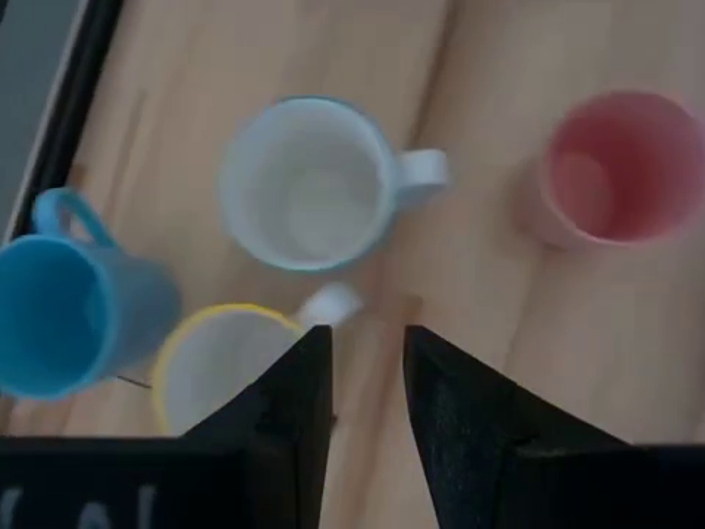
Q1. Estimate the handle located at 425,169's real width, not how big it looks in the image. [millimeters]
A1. 22

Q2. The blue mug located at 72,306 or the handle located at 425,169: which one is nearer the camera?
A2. handle

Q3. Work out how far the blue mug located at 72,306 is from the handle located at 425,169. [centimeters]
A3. 24.4

